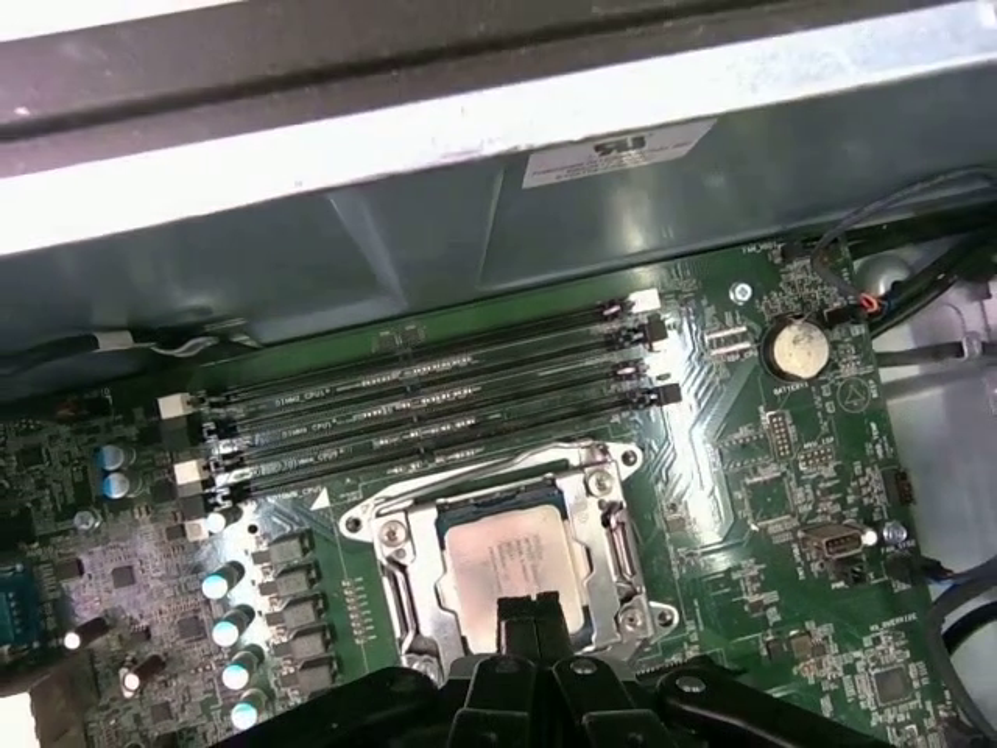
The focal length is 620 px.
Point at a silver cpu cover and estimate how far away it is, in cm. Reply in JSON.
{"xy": [535, 522], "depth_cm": 19.9}
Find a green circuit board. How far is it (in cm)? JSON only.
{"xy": [764, 455], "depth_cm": 21.4}
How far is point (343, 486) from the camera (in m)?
0.202
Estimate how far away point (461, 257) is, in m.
0.149
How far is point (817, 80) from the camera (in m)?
0.062
